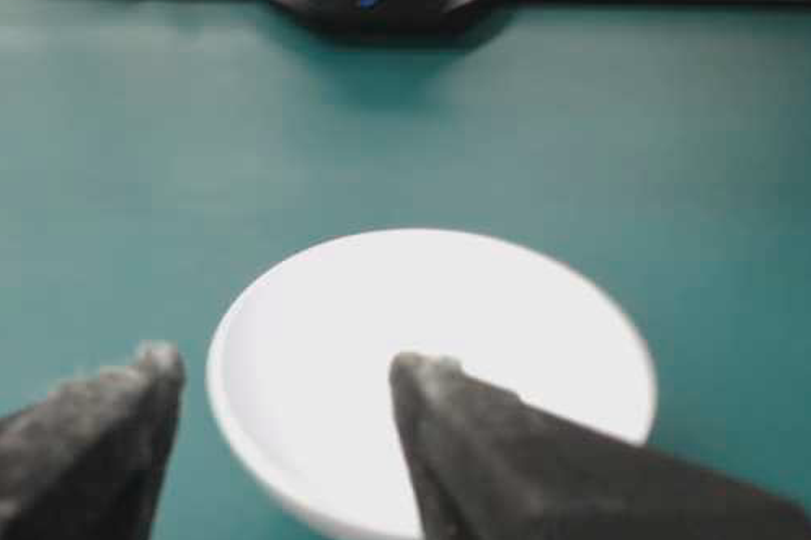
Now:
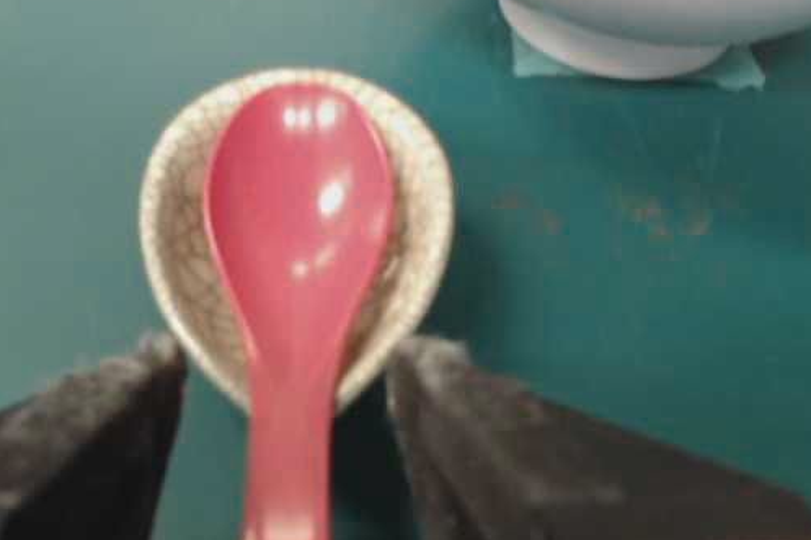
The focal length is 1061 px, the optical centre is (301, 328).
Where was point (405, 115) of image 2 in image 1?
out of view
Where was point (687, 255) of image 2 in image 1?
out of view
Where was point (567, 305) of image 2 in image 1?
out of view
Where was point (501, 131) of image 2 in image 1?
out of view
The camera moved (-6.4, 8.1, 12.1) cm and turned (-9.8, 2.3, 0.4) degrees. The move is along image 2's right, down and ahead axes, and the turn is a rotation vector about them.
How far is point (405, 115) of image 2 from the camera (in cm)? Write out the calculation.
In image 1: out of view, so can't triangulate
Depth by eye ≈ 23.2 cm
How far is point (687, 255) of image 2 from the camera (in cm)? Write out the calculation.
In image 1: out of view, so can't triangulate
Depth by eye ≈ 24.6 cm
